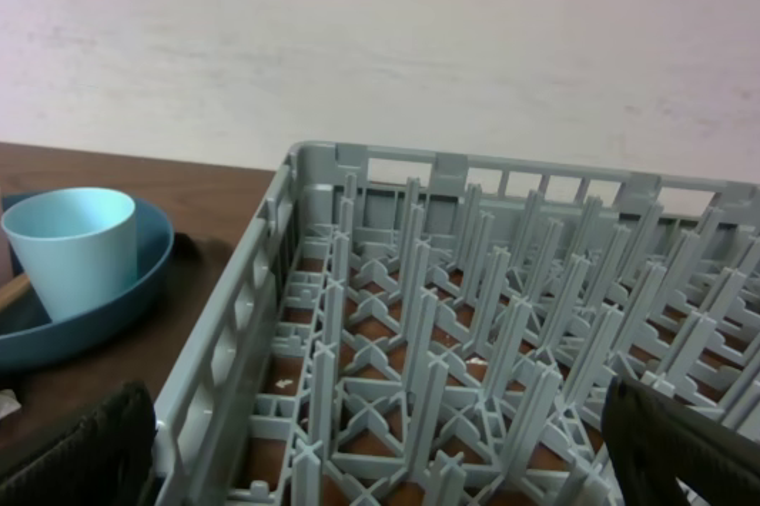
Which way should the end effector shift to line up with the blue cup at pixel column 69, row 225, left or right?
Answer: left
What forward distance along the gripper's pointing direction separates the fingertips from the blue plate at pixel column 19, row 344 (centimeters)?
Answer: 14.3 cm
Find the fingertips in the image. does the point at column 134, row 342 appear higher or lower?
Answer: higher
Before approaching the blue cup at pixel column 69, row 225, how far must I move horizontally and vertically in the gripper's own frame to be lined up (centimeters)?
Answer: left by 21.1 cm, down by 4.9 cm
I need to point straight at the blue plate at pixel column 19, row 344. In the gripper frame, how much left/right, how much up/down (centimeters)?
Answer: left by 20.1 cm, down by 8.9 cm
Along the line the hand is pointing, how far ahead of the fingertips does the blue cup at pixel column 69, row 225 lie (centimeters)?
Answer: 22.6 cm
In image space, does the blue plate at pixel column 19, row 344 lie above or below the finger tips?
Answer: above
